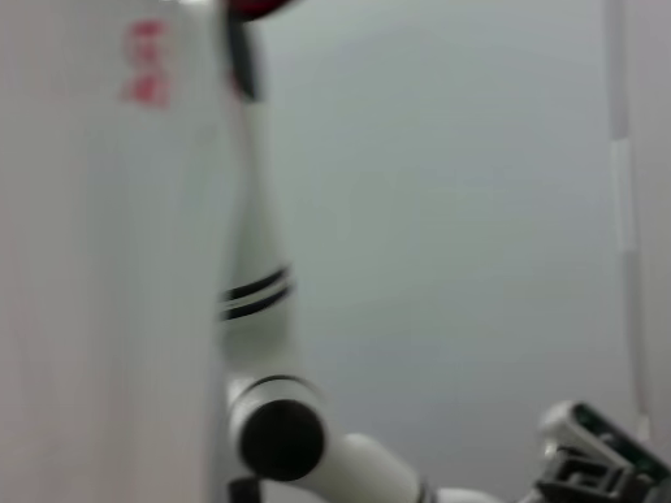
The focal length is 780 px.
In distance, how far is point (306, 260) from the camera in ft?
2.742

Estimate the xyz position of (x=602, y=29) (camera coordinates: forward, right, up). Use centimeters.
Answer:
(76.1, 25.9, 21.5)

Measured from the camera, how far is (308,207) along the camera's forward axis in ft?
2.733

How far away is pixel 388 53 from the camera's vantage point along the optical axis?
80.7 cm

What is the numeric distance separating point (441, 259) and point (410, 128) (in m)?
0.138

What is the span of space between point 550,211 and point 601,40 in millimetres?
171

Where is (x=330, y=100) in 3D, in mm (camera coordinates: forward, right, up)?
(820, -5, 158)

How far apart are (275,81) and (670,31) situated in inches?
15.44

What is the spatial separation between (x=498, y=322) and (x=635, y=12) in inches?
12.88

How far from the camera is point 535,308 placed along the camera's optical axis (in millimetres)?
777

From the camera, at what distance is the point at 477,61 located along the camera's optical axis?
787 mm

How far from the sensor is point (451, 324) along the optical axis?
0.798 metres

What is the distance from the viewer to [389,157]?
80.9 cm

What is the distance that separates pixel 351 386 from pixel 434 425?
0.310ft

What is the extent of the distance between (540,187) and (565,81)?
0.349ft

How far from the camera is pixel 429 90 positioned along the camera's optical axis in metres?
0.798

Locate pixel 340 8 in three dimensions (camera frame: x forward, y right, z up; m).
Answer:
(0.819, 0.005, 0.254)

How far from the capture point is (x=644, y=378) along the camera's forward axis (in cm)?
75.4
